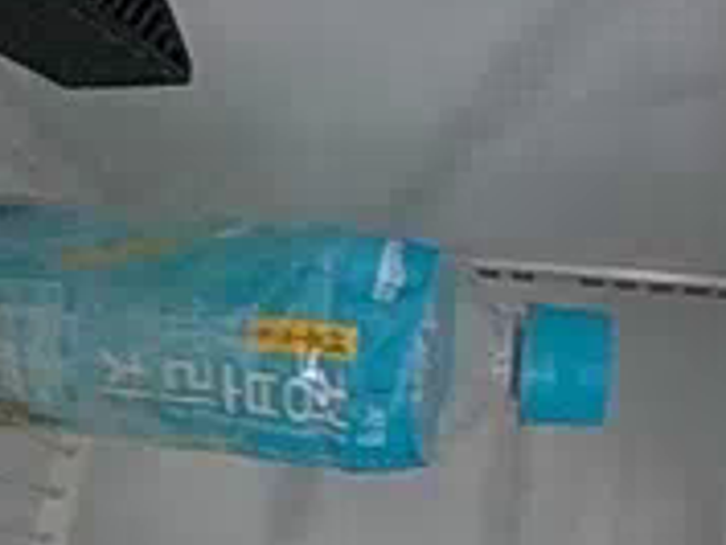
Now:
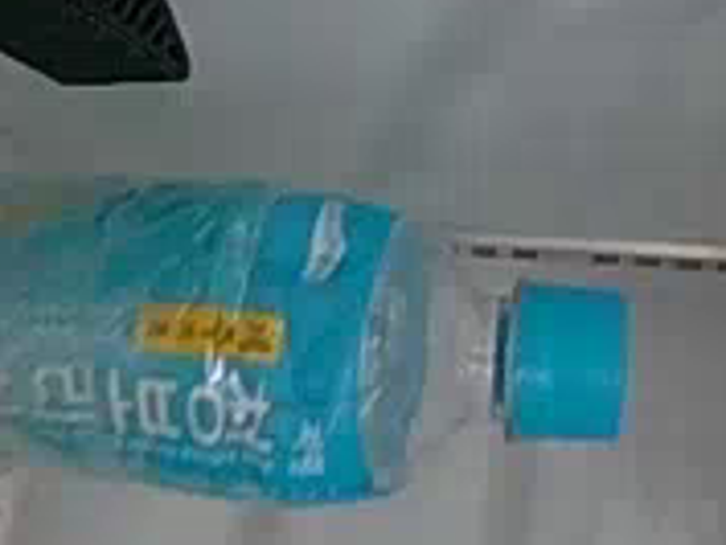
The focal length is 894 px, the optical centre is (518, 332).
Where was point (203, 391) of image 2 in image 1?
[296, 381]
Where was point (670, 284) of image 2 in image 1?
[649, 304]
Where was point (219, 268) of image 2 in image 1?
[311, 289]
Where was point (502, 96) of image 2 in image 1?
[516, 152]
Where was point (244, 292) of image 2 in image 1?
[329, 308]
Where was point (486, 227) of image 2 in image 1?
[493, 254]
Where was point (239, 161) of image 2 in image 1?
[291, 194]
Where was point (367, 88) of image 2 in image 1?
[407, 142]
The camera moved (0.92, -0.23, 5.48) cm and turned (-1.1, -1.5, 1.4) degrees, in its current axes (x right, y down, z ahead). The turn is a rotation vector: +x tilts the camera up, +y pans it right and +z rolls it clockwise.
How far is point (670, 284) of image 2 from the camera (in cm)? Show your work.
Match in image 1: (649, 304)
Lens distortion: small
With the camera's turn undone = (649, 304) rotated by (1.1, 1.5, -1.4) degrees = (672, 283)
Shift in x = 672 − 670 = 2 px, too small to triangulate
Depth by eye ≈ 32.0 cm
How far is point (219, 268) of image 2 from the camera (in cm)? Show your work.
Match in image 1: (311, 289)
Lens distortion: small
With the camera's turn undone = (311, 289) rotated by (1.1, 1.5, -1.4) degrees = (334, 277)
Shift in x = 334 − 219 = 115 px
Pixels from centre = 334 − 518 = -184 px
Depth = (focal length × move right − pixels from centre × move ahead) / shift = (894 × 0.92 − (-184) × 5.48) / 115 = (822.48 − (-1008.32)) / 115 = 1830.8 / 115 = 15.9 cm
